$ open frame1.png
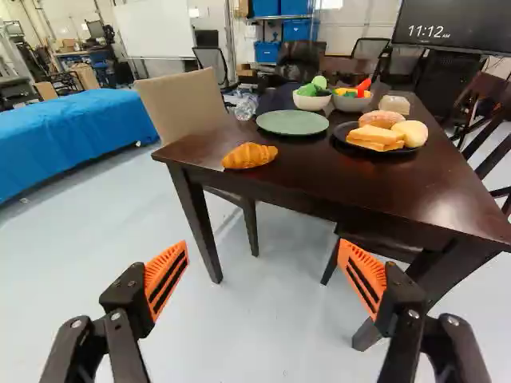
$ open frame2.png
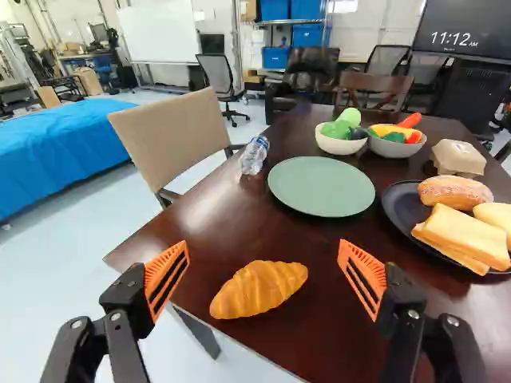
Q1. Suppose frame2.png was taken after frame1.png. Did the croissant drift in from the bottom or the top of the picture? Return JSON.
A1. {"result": "the top"}

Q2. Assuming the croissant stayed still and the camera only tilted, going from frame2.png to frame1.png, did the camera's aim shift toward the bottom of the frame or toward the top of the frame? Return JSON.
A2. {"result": "toward the bottom of the frame"}

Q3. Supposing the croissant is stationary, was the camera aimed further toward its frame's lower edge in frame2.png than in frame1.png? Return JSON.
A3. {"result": "no"}

